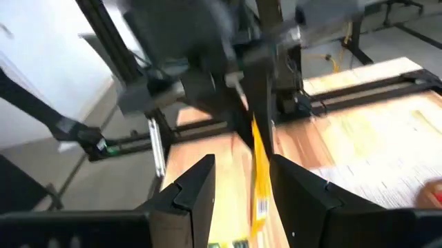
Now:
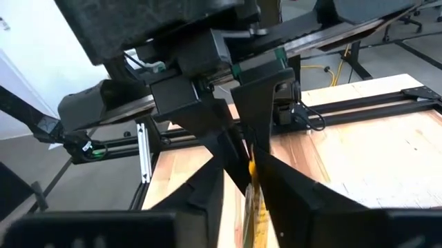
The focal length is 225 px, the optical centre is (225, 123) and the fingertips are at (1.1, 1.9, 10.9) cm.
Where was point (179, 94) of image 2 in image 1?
[202, 85]
